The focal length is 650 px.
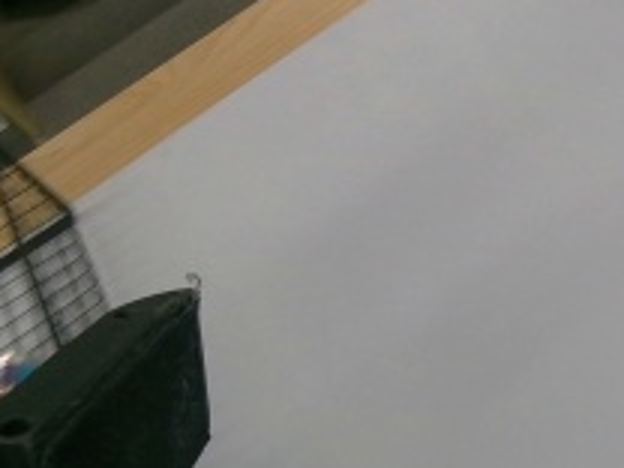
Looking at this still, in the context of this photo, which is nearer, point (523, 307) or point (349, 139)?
point (523, 307)

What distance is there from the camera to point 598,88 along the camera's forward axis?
1.099 ft

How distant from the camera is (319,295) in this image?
1.080 ft

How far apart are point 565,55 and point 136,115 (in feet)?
0.94

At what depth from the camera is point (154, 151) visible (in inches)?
16.80

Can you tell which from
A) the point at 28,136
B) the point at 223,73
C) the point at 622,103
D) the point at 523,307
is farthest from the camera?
the point at 28,136

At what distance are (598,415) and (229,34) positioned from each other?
0.37 meters

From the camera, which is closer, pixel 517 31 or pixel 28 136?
pixel 517 31

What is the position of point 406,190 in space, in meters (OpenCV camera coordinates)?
(0.051, -0.023, 0.344)

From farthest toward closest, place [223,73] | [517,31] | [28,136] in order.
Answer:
[28,136] > [223,73] > [517,31]

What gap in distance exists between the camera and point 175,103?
0.47 meters

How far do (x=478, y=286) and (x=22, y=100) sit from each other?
4.621 ft

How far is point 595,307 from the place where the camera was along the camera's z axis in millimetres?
273

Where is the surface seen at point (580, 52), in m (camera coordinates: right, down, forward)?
(0.150, -0.102, 0.352)

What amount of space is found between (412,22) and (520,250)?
0.589ft

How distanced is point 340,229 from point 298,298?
0.04 metres

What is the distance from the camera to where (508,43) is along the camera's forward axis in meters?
0.37

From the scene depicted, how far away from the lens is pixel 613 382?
0.25m

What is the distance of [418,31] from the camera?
403mm

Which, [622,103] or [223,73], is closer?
[622,103]

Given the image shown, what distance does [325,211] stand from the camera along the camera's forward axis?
0.35 m

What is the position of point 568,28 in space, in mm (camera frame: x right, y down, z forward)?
(148, -119, 364)

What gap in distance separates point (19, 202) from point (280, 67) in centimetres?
17.7
